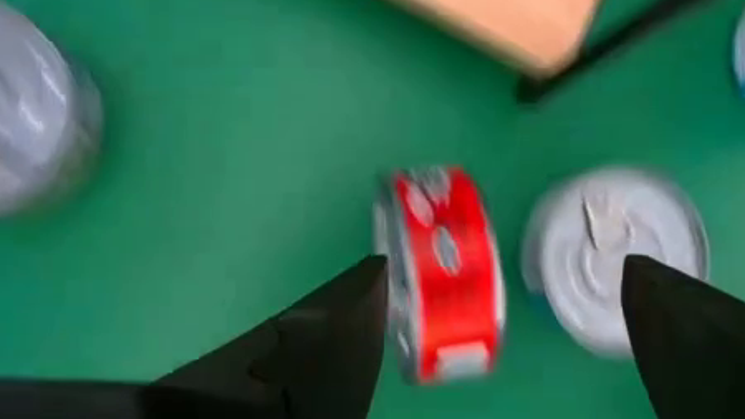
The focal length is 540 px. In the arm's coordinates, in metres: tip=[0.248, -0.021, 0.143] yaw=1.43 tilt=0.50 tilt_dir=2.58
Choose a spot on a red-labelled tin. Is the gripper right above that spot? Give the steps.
Red-labelled tin: at (434, 239)
Spot straight below the gripper: (425, 265)
Error right in the image ≈ 0.004 m
Error up in the image ≈ 0.009 m
Image right, in the arm's axes = (cos(yaw), sin(yaw)) = (cos(1.43), sin(1.43)) = (0.140, 0.990)
Image up, in the arm's axes = (-sin(yaw), cos(yaw)) = (-0.990, 0.140)
Move = error right × image right + error up × image up = 0.004 × (0.140, 0.990) + 0.009 × (-0.990, 0.140) = (-0.008, 0.005) m
New position = tip + move = (0.248, -0.021) + (-0.008, 0.005) = (0.240, -0.016) m
Length of the move = √((-0.008)² + 0.005²) = 0.009 m
Lined up (within 0.02 m)? 0.009 < 0.02, so yes
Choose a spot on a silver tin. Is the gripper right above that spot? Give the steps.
Silver tin: at (615, 214)
Spot straight below the gripper: (425, 265)
Error right in the image ≈ 0.104 m
Error up in the image ≈ 0.021 m
Image right, in the arm's axes = (cos(yaw), sin(yaw)) = (cos(1.43), sin(1.43)) = (0.140, 0.990)
Image up, in the arm's axes = (-sin(yaw), cos(yaw)) = (-0.990, 0.140)
Move = error right × image right + error up × image up = 0.104 × (0.140, 0.990) + 0.021 × (-0.990, 0.140) = (-0.006, 0.106) m
New position = tip + move = (0.248, -0.021) + (-0.006, 0.106) = (0.242, 0.085) m
Length of the move = √((-0.006)² + 0.106²) = 0.106 m
Lined up (within 0.02 m)? 0.106 ≥ 0.02, so no
